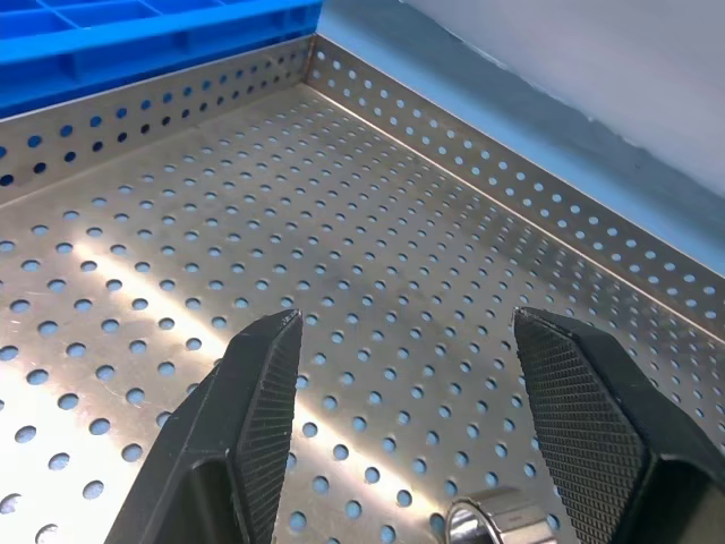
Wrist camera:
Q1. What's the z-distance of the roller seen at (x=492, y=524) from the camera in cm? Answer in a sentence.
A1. The distance between the lens and the roller seen at (x=492, y=524) is 14.9cm.

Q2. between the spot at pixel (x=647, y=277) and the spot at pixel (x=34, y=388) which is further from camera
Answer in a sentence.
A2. Ranking the spot at pixel (x=647, y=277) and the spot at pixel (x=34, y=388) by depth, the farther comes out as the spot at pixel (x=647, y=277).

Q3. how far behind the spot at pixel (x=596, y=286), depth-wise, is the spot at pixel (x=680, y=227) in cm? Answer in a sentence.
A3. Seen from the camera, the spot at pixel (x=680, y=227) lies further off than the spot at pixel (x=596, y=286) by about 8.6cm.

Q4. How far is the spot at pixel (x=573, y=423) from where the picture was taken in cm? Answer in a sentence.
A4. The z-distance from the camera to the spot at pixel (x=573, y=423) is 7.7cm.

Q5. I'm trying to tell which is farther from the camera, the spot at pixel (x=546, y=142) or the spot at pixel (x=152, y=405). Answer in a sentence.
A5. For the spot at pixel (x=546, y=142) versus the spot at pixel (x=152, y=405), the deeper object is the spot at pixel (x=546, y=142).

